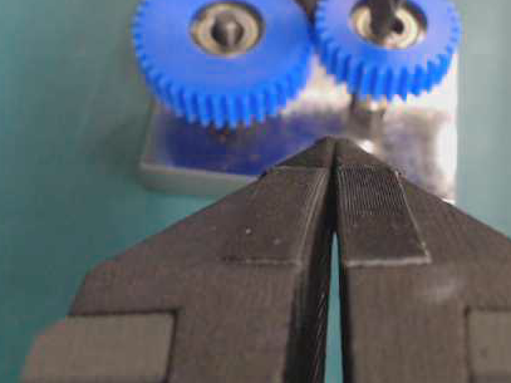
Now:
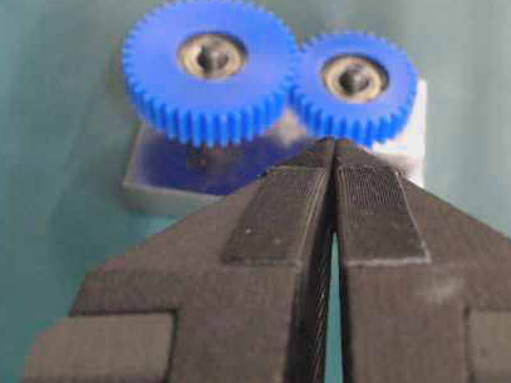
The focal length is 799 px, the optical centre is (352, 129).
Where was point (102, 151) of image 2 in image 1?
[116, 128]
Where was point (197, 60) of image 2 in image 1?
[211, 34]
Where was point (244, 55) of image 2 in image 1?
[261, 26]
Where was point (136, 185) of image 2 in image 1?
[154, 165]
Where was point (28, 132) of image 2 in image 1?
[38, 111]
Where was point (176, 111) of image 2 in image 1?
[194, 94]
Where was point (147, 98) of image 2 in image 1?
[163, 82]
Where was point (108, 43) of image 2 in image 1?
[117, 10]
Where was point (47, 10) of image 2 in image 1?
out of view
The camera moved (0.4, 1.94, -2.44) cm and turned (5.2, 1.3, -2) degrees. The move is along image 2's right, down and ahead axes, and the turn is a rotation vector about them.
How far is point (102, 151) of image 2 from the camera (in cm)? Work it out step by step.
In image 1: (116, 128)
Lens distortion: small
Corrected for the turn = (116, 128) rotated by (-5.2, -1.3, 2) degrees = (94, 192)
Parallax in y = 192 − 151 = 41 px
Pixels from centre = 192 − 129 = 63 px
Depth = (focal length × move down − pixels from centre × move ahead) / parallax = (799 × 1.94 − 63 × (-2.44)) / 41 = (1550.06 − (-153.72)) / 41 = 1703.78 / 41 = 41.6 cm
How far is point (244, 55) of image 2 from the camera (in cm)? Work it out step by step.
In image 1: (261, 26)
Lens distortion: small
Corrected for the turn = (261, 26) rotated by (-5.2, -1.3, 2) degrees = (246, 95)
Parallax in y = 95 − 55 = 40 px
Pixels from centre = 95 − 129 = -34 px
Depth = (focal length × move down − pixels from centre × move ahead) / parallax = (799 × 1.94 − (-34) × (-2.44)) / 40 = (1550.06 − 82.96) / 40 = 1467.1 / 40 = 36.7 cm
